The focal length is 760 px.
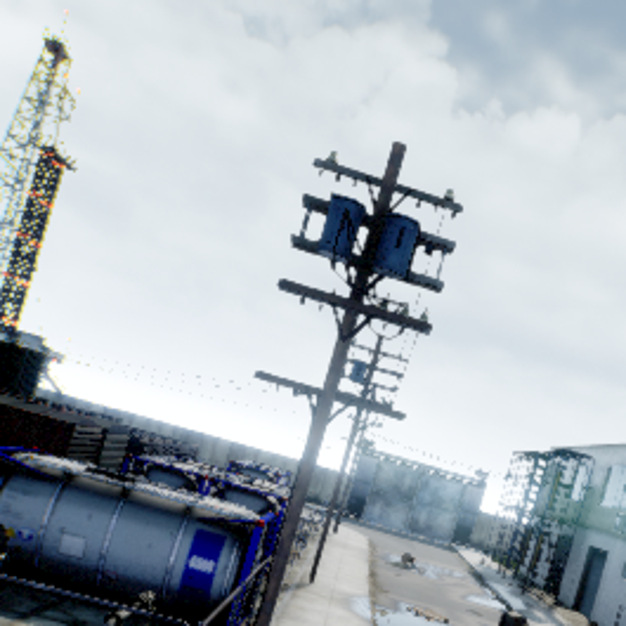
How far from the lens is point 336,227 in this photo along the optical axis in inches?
445

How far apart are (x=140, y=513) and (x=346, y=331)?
33.3 ft

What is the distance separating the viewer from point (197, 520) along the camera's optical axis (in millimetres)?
19145

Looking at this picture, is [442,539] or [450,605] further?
[442,539]

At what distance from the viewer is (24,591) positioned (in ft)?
60.0

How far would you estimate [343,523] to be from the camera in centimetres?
5795

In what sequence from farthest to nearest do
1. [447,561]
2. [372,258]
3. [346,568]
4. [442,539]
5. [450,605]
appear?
[442,539] → [447,561] → [346,568] → [450,605] → [372,258]

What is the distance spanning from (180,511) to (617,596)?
24845 millimetres

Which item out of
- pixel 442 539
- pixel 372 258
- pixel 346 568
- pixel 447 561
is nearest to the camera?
pixel 372 258

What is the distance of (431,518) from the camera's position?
64.4m

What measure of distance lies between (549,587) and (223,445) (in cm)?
3189

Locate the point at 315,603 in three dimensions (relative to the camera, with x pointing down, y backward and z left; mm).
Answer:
(9956, -24649, -34)

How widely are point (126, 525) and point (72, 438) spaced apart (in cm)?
1123

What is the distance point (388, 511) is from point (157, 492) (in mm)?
48219

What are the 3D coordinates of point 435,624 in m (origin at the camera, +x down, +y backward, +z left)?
(11.97, -26.91, -4.61)

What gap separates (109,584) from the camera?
747 inches

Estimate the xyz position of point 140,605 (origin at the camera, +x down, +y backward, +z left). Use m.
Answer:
(5.87, -14.84, 3.39)

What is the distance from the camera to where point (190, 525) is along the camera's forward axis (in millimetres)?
19024

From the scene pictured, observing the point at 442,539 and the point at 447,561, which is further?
the point at 442,539

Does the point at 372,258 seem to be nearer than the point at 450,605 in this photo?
Yes

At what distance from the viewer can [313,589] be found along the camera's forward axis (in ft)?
88.7

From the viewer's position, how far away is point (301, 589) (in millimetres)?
26513

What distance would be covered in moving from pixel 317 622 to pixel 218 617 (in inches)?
174
